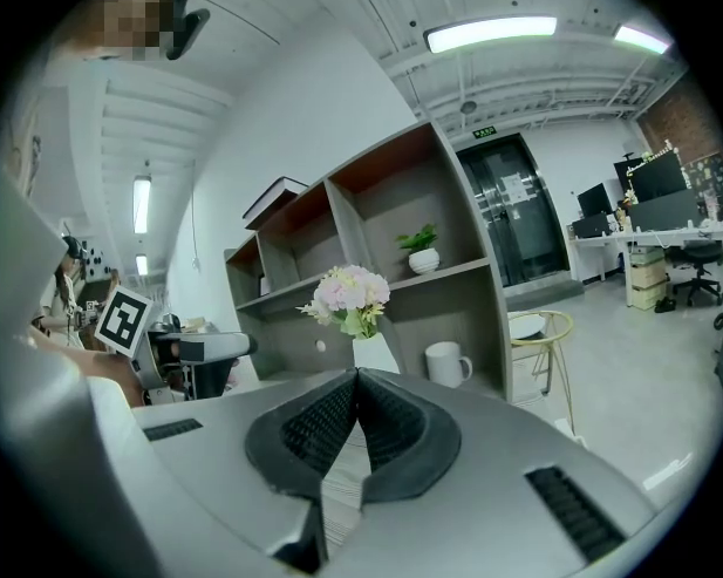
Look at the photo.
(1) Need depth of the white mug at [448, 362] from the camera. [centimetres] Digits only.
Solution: 36.8
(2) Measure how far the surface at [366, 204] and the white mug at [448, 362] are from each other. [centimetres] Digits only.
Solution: 46.0
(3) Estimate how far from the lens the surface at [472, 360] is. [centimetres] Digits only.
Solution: 40.2
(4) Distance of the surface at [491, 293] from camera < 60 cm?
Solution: Yes.
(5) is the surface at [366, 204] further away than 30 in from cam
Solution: No.
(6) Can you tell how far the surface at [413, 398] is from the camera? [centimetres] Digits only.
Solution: 7.1
